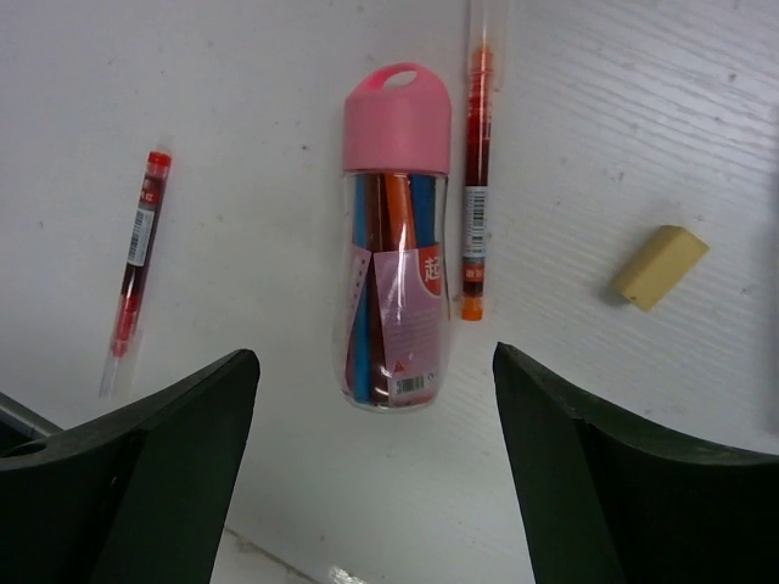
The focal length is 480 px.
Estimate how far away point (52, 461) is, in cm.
6.4
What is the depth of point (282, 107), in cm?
22.0
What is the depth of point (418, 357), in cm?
19.4
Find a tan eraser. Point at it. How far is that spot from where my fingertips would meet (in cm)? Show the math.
Where the fingertips would meet: pixel (374, 357), depth ≈ 14.9 cm
Tan eraser: pixel (674, 250), depth ≈ 17.8 cm
Forward = object depth − fingertip depth = 17.8 − 14.9 = 2.9 cm
Right of the fingertips ≈ 11.1 cm
Down from the fingertips ≈ -3.6 cm
Total distance = √(forward² + right² + down²) = √(2.9² + 11.1² + (-3.6)²) = 12.0 cm
